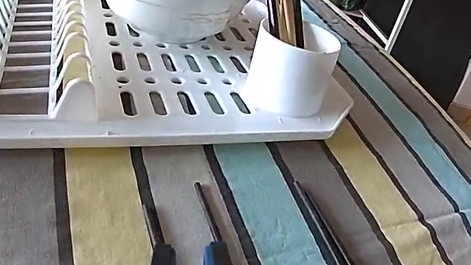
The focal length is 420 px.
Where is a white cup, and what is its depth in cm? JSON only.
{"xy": [286, 79], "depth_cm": 31.3}
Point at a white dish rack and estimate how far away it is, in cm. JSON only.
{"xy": [5, 64], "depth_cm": 32.4}
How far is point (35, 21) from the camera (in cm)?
38.7
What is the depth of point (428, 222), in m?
0.286
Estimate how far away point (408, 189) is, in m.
0.312
